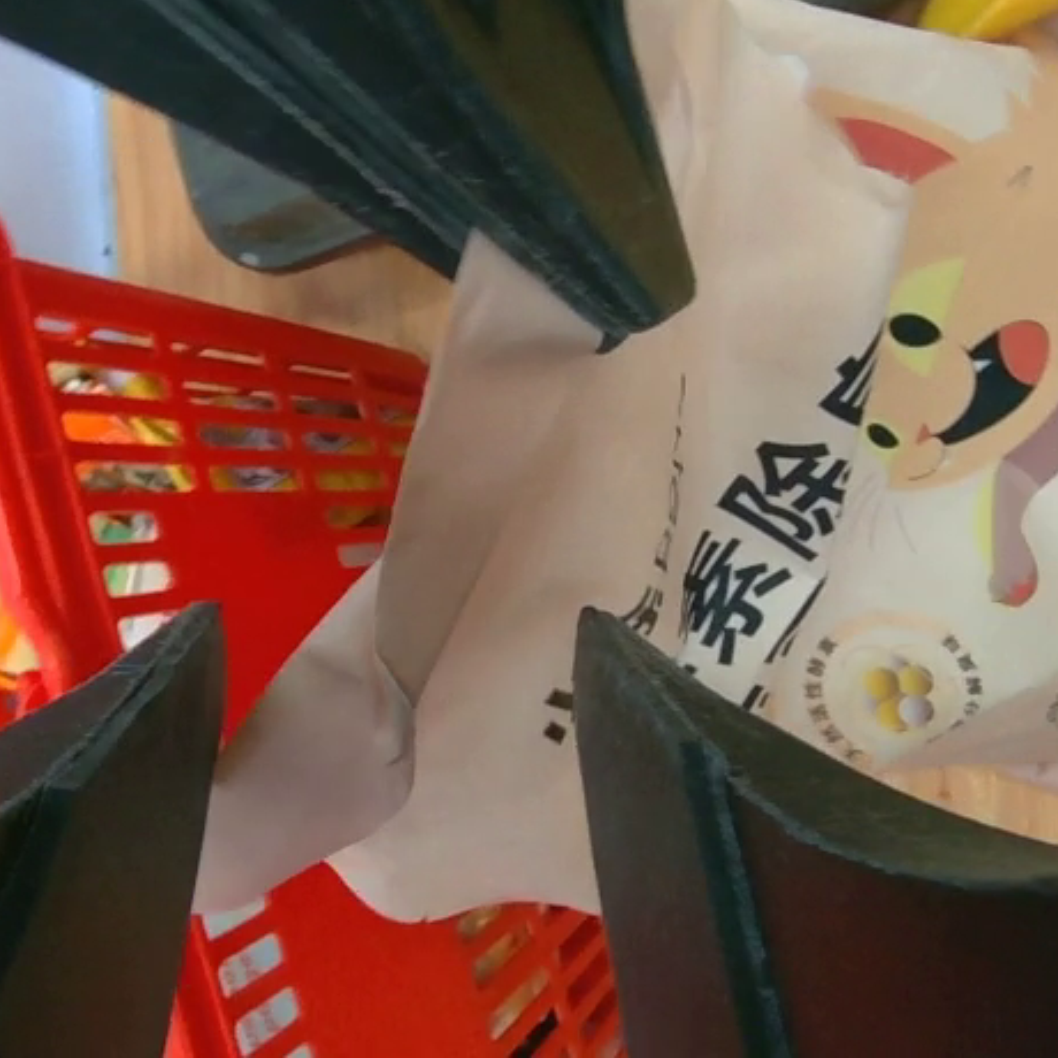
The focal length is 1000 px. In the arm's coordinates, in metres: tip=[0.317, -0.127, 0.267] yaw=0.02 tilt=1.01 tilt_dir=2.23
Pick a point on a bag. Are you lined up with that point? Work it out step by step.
Bag: at (877, 523)
Where the gripper would land if lowered straight down: (401, 631)
Gap right in the picture: about 0.025 m
Gap up in the picture: about 0.005 m
Picture right, in the arm's axes = (cos(yaw), sin(yaw)) = (cos(0.02), sin(0.02)) = (1.000, 0.020)
Picture up, in the arm's axes = (-sin(yaw), cos(yaw)) = (-0.020, 1.000)
Move = gap right * picture right + gap up * picture up = 0.025 * (1.000, 0.020) + 0.005 * (-0.020, 1.000) = (0.025, 0.005) m
Goal = tip + move = (0.317, -0.127) + (0.025, 0.005) = (0.342, -0.122) m
Distance to move = sqrt(0.025^2 + 0.005^2) = 0.025 m
Lined up (within 0.02 m)? 0.025 >= 0.02, so no
